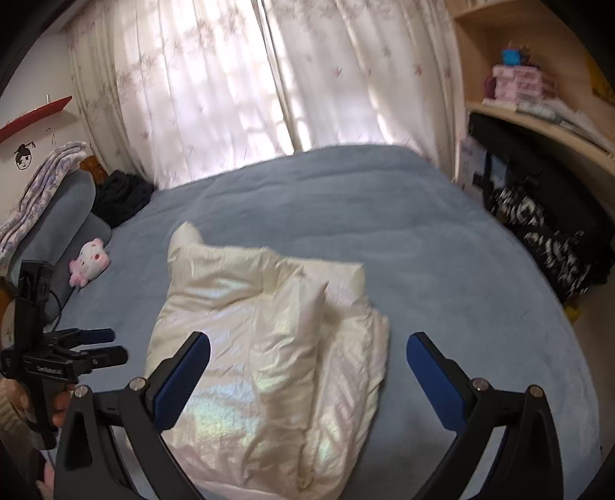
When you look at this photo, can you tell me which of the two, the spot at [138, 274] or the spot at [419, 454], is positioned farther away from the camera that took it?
the spot at [138, 274]

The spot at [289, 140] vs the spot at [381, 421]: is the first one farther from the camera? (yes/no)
yes

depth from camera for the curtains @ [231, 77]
881 millimeters

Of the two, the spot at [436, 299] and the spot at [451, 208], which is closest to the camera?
the spot at [436, 299]

